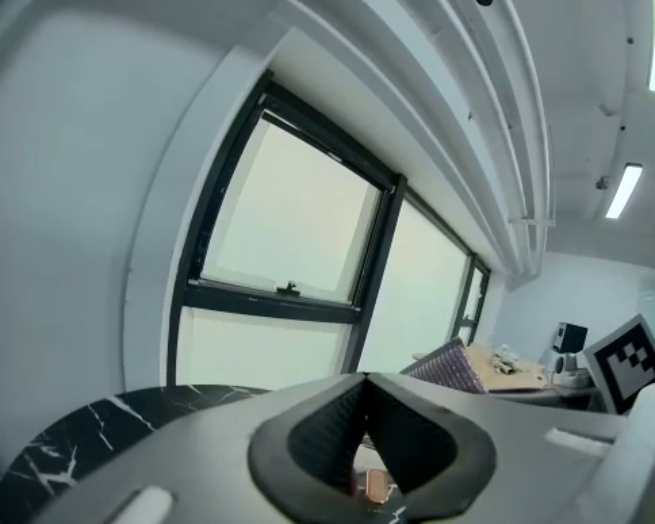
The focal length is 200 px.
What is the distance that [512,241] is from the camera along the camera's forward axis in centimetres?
177.4

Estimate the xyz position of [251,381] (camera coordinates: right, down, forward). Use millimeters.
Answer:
(-385, 563, 887)

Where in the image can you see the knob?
(372, 485)

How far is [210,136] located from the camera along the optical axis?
41.7cm

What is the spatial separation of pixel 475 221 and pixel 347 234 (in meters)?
1.08

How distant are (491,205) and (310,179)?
1.51 m

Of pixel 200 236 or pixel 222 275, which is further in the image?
pixel 222 275

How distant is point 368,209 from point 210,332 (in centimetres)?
100.7

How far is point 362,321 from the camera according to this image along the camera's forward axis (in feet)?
3.61

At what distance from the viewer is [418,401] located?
0.215ft

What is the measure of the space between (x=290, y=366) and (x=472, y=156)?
5.328 ft

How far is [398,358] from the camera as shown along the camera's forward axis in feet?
4.90

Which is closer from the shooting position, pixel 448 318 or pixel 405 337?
pixel 405 337

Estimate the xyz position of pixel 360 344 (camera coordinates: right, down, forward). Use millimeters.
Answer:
(182, 478, 1110)

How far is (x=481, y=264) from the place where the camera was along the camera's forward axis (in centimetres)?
224.0

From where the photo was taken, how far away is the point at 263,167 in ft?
2.73

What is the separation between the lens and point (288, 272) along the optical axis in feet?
3.17

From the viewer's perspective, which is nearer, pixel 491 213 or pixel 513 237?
pixel 491 213
